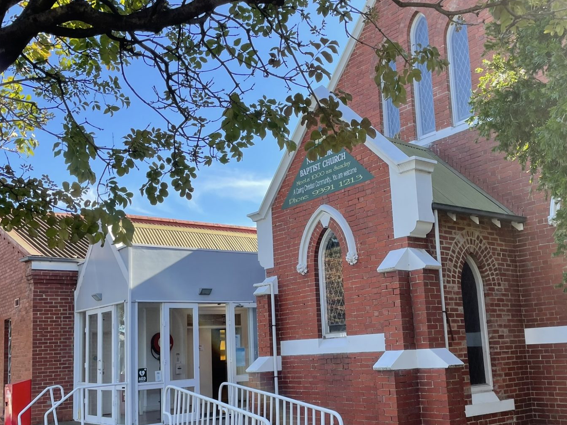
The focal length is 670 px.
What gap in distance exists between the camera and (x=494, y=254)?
37.1ft

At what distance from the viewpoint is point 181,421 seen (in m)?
10.5

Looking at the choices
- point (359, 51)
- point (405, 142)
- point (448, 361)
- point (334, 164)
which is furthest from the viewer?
point (359, 51)

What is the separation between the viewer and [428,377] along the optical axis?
31.2ft

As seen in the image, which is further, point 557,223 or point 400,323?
point 400,323

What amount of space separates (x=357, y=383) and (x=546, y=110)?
17.0 ft

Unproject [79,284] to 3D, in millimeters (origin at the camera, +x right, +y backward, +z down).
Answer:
(-4980, -16686, 1757)

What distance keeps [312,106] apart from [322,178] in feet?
5.44

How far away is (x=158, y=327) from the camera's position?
580 inches

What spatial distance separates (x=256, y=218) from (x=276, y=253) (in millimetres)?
924

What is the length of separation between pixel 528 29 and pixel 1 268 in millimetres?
16190

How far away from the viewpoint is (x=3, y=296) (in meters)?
18.6

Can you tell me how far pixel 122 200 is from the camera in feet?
20.7

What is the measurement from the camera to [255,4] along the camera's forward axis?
5.70 m

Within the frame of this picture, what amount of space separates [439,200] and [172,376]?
24.0ft

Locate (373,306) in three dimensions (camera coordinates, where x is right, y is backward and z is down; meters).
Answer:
(1.38, -10.29, 1.45)

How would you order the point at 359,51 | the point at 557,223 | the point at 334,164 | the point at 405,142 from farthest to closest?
1. the point at 359,51
2. the point at 405,142
3. the point at 334,164
4. the point at 557,223

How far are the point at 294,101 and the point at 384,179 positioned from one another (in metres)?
4.15

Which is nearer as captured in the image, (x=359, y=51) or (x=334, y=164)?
(x=334, y=164)

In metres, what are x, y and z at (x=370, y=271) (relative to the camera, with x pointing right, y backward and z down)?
(1.36, -10.49, 0.92)

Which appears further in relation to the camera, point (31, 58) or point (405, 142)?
point (405, 142)

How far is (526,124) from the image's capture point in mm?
7682

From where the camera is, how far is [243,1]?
5.66 metres
